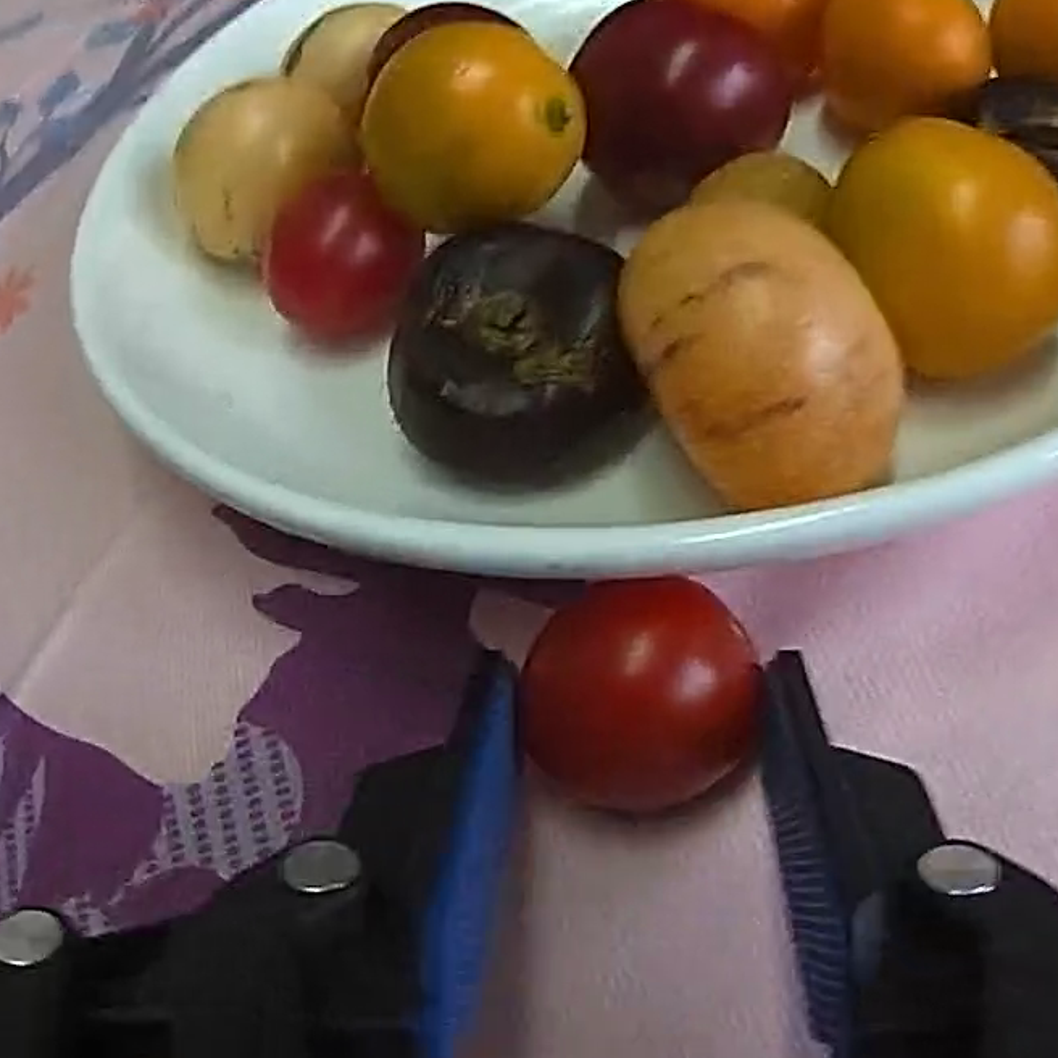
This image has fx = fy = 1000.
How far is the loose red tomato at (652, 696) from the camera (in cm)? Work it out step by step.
Actual size ~ 2.9 cm
Edges: (520, 708), (759, 688)
Size in the image = sqrt((759 - 520)**2 + (708 - 688)**2) = 240 px
Distance from the camera = focal length * actual size / size in the image = 1000 * 2.9 / 240 = 12.1 cm
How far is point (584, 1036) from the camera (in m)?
0.107
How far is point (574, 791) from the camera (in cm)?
11.9
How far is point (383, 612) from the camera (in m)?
0.152
